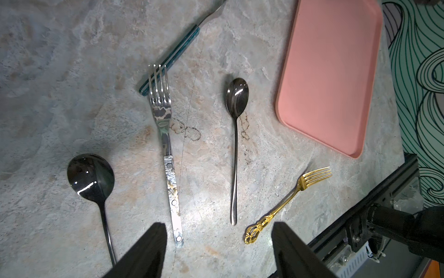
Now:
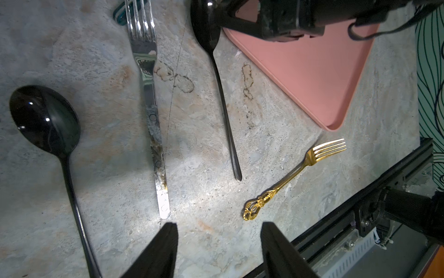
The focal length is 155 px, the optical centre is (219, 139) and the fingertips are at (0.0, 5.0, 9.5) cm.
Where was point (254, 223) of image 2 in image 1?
[255, 245]
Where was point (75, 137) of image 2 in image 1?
[110, 187]
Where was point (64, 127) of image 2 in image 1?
[104, 182]
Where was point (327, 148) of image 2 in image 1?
[315, 174]
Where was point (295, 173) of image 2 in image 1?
[289, 198]
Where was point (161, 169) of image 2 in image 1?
[176, 206]
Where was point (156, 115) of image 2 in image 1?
[172, 163]
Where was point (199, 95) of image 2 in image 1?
[205, 141]
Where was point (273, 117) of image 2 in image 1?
[267, 152]
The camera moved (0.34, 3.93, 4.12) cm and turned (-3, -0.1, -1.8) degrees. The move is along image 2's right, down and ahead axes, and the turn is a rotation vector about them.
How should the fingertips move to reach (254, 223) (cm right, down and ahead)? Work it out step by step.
In image 1: (255, 245)
Lens distortion: small, but non-square pixels can throw off triangulation
Estimated depth: about 22.5 cm
Right of the camera: about 5.1 cm
Down from the camera: about 11.3 cm
Offset = (right, down, depth) - fingertips = (5.1, 11.3, 22.5) - (0.0, 5.0, 9.5) = (5.1, 6.3, 13.0) cm
Would the fingertips close on that exact spot? no
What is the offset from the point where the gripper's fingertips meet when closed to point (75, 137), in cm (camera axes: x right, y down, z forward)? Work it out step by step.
In image 1: (110, 187)
Lens distortion: small, but non-square pixels can throw off triangulation
Estimated depth: about 13.6 cm
Right of the camera = (x - centre x) * depth / focal length = (75 - 219) * 13.6 / 155 = -12.6 cm
Down from the camera = (y - centre y) * depth / focal length = (137 - 139) * 13.6 / 155 = -0.2 cm
Offset = (right, down, depth) - fingertips = (-12.6, -0.2, 13.6) - (0.0, 5.0, 9.5) = (-12.6, -5.2, 4.1) cm
Would the fingertips close on that exact spot? no
